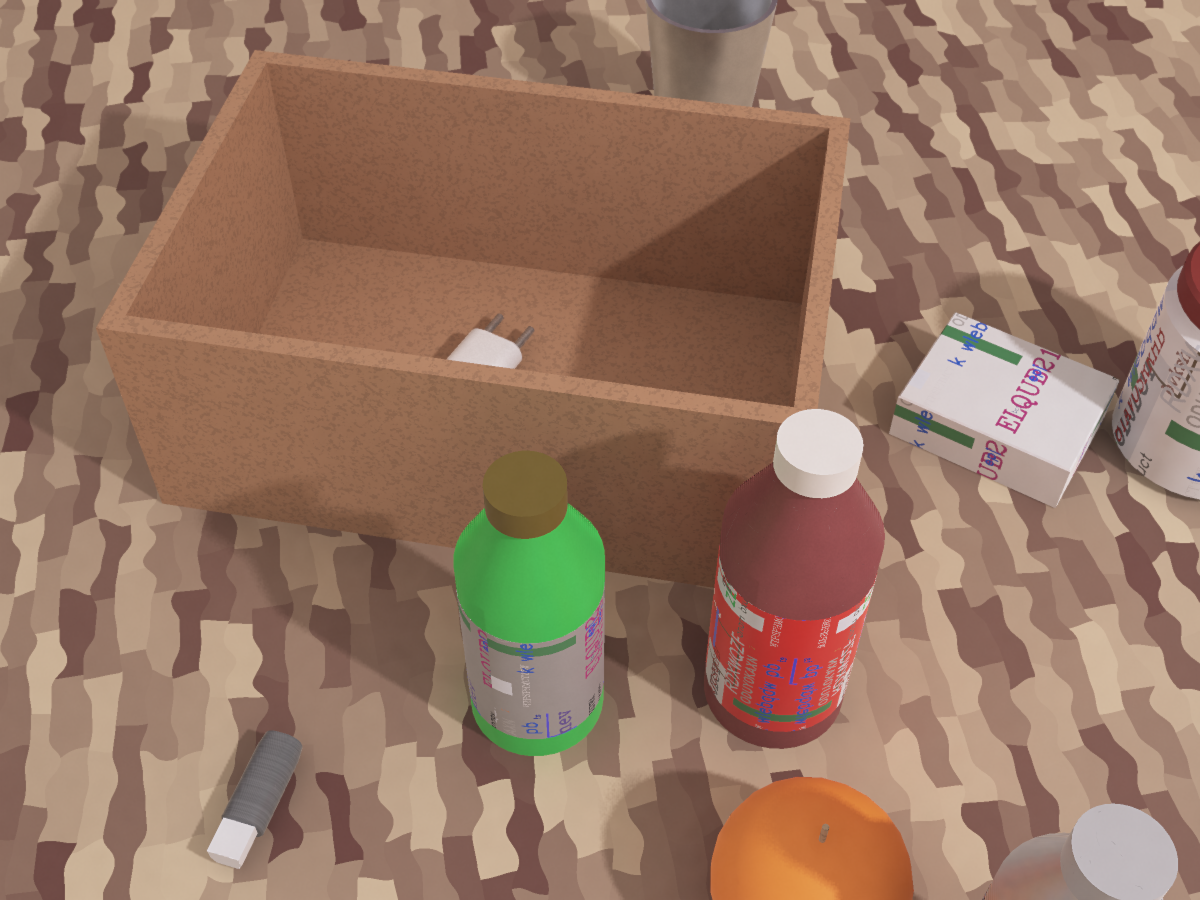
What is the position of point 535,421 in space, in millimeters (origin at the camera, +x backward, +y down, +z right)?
(-590, -12, -27)

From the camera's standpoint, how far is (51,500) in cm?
68.9

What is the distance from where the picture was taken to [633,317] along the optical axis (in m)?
0.766

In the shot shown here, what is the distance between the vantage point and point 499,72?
91.0 centimetres

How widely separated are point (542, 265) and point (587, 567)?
29.7cm

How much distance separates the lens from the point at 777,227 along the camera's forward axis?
2.414 feet

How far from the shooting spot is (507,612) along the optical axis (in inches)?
20.57

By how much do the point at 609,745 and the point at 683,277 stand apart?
279 millimetres

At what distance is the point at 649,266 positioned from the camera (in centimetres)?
77.3

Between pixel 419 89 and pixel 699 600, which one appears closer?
pixel 699 600

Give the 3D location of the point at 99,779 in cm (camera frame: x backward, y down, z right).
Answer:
(-59.5, 13.7, -20.9)

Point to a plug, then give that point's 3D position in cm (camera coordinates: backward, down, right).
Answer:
[255,797], at (-57.4, 14.0, -13.8)

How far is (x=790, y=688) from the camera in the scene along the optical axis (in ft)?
1.860

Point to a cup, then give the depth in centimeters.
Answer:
(708, 52), 77.9 centimeters

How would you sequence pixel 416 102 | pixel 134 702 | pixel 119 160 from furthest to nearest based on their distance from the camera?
pixel 119 160 > pixel 416 102 > pixel 134 702

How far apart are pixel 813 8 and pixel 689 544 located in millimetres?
478

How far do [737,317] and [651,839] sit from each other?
0.985 feet

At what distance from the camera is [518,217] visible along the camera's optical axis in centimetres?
76.3

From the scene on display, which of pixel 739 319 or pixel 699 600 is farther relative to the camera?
pixel 739 319
